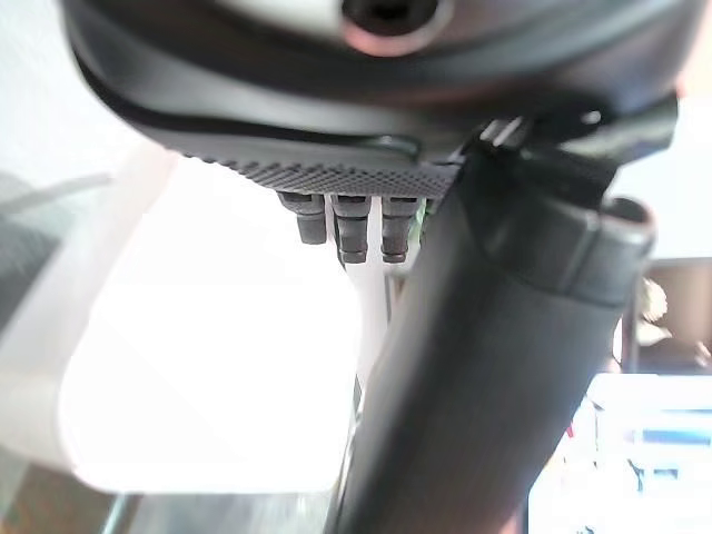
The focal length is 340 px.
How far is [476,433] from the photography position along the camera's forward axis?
0.234 feet

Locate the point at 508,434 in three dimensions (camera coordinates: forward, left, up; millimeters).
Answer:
(70, -28, -32)

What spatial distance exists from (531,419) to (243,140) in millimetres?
78

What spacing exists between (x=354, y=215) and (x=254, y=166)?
0.053 metres

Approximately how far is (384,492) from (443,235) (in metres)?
0.064

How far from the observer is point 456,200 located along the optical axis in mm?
65

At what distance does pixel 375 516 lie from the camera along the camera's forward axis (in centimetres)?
8.4

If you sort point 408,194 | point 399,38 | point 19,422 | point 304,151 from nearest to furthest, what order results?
1. point 399,38
2. point 304,151
3. point 408,194
4. point 19,422

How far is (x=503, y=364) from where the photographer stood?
0.215 feet

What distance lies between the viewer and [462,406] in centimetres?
7.0

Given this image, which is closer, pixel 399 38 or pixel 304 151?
pixel 399 38

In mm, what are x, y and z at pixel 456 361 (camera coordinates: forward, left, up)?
(69, -17, -17)

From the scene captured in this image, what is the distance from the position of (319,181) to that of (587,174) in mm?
56

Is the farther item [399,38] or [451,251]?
[451,251]

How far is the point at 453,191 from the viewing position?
0.067 metres

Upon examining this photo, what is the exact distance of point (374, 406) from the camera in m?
0.087

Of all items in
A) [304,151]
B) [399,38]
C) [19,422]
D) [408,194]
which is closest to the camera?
[399,38]

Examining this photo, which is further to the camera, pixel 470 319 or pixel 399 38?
pixel 470 319

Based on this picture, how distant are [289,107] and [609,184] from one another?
53 mm

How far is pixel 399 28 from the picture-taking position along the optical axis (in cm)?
4.4

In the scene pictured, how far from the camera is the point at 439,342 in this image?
7.0 centimetres

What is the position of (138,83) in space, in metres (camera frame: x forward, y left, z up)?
(0.050, 0.035, 0.029)
